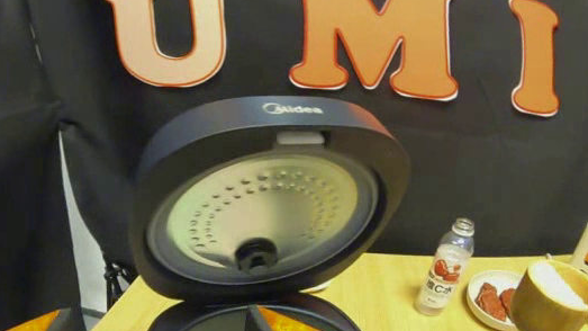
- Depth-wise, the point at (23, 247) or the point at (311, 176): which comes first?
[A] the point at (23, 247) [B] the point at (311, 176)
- [B] the point at (311, 176)
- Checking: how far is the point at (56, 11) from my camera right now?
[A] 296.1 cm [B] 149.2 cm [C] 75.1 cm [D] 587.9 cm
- [C] 75.1 cm
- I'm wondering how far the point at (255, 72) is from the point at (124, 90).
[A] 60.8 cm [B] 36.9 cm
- [B] 36.9 cm
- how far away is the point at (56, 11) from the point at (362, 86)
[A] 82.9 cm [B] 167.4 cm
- [A] 82.9 cm
